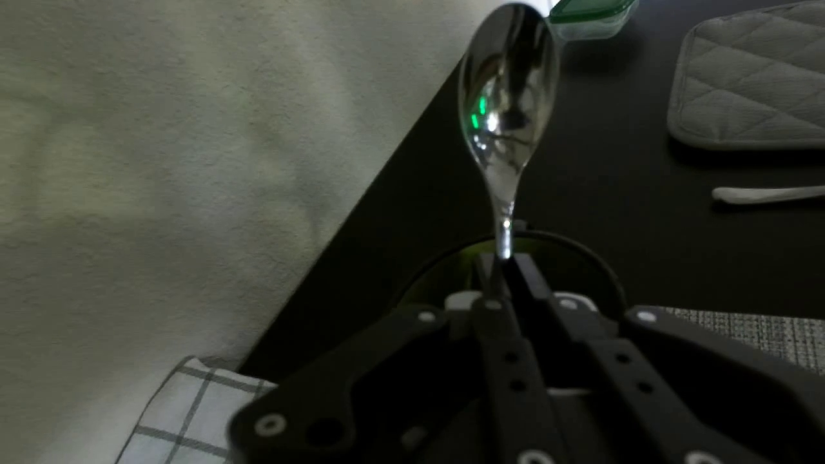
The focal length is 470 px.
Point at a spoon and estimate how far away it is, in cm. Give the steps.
Position in the image: (508, 76)
Edges: (460, 120), (539, 138)
Apparent size = sqrt((539 - 460)^2 + (138 - 120)^2) = 81 px
True size: about 2.8 cm
Depth = focal length * true size / apparent size = 470 * 2.8 / 81 = 16.2 cm
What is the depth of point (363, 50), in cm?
45.9
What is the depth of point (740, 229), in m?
0.283
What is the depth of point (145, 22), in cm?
28.7
